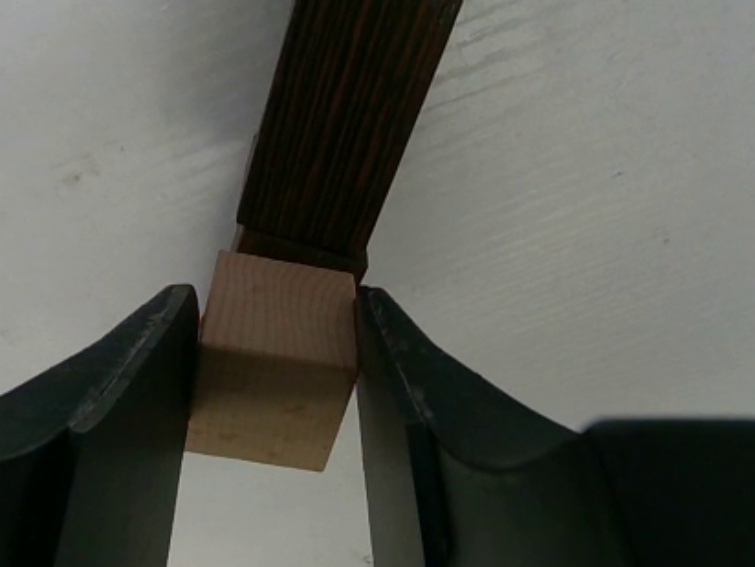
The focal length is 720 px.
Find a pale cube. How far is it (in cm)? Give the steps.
Location: (270, 389)
Endpoints: (261, 463), (293, 264)
Size in pixels = sqrt((293 - 261)^2 + (463 - 264)^2) = 202 px
Real size: about 4.1 cm
Depth = focal length * real size / size in pixels = 720 * 4.1 / 202 = 14.6 cm
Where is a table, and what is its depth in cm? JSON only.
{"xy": [677, 44], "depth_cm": 16.2}
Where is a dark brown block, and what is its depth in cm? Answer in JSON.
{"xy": [347, 109], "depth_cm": 14.1}
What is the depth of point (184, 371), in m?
0.132
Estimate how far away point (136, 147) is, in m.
0.178
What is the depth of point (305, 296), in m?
0.146
